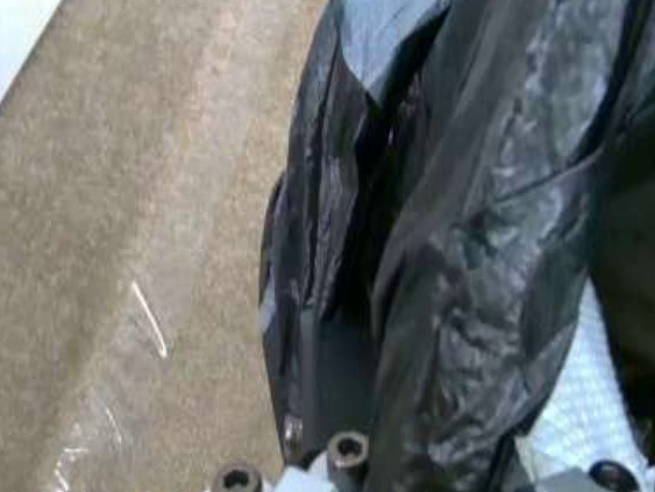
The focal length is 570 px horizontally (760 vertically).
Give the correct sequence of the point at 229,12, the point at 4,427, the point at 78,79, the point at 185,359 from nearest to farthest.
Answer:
1. the point at 4,427
2. the point at 185,359
3. the point at 78,79
4. the point at 229,12

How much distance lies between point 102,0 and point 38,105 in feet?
0.399

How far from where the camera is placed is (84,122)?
537mm

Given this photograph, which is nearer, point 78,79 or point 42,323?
point 42,323

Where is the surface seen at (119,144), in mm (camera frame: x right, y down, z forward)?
(-194, -70, 538)

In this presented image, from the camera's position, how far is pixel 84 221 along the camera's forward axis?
497 millimetres

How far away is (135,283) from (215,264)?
70mm

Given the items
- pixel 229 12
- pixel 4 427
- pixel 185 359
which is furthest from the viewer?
pixel 229 12

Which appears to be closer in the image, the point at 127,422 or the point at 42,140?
the point at 127,422

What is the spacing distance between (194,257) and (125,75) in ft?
0.550

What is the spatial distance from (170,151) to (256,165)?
0.083 m

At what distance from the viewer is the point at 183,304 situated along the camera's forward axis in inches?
19.30

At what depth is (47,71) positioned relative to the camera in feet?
1.799

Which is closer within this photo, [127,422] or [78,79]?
[127,422]

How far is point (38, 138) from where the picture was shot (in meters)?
0.517

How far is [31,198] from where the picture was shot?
49.3 centimetres

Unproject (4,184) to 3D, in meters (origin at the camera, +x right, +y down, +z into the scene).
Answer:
(-0.277, -0.039, 0.490)

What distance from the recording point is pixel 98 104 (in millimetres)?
550

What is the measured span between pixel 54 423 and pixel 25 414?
22 mm

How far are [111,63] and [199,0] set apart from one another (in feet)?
0.394

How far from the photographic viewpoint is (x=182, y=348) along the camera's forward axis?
18.66 inches

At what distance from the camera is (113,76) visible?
56.8 centimetres

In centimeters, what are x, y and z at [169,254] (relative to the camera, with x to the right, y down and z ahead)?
(-14.0, 0.6, 50.7)
